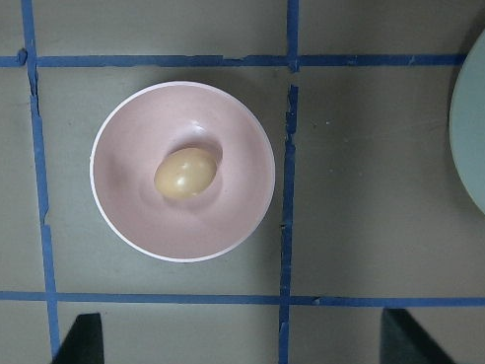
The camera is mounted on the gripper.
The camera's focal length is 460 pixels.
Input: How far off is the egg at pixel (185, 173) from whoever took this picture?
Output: approx. 39.9 centimetres
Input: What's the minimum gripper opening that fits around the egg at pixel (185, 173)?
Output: approx. 5.7 centimetres
